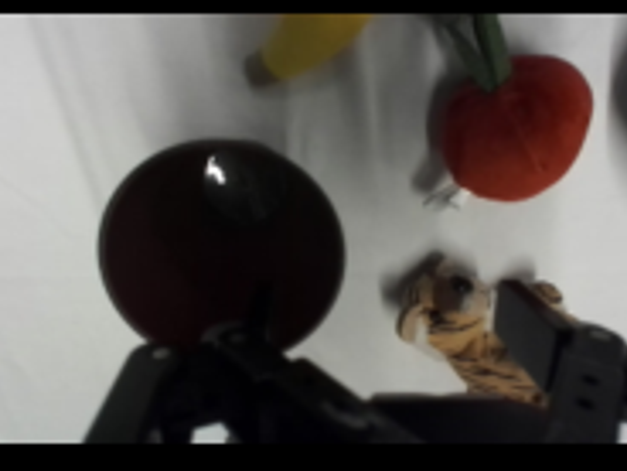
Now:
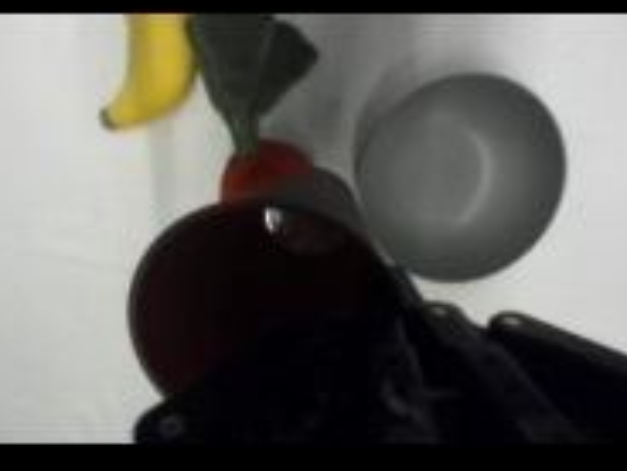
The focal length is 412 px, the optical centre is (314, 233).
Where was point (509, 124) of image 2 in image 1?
out of view
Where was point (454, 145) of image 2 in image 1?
out of view
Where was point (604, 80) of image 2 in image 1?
out of view
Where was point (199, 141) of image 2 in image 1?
[388, 80]
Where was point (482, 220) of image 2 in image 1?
out of view
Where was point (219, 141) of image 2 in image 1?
[417, 74]
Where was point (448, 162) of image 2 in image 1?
out of view
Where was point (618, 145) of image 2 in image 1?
out of view
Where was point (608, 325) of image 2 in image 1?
out of view
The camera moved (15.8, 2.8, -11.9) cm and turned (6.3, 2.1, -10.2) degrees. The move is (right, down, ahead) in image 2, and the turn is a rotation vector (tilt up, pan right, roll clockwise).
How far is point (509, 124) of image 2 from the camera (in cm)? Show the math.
In image 1: out of view, so can't triangulate
Depth ≈ 36.8 cm
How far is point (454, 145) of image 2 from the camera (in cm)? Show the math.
In image 1: out of view, so can't triangulate
Depth ≈ 39.3 cm
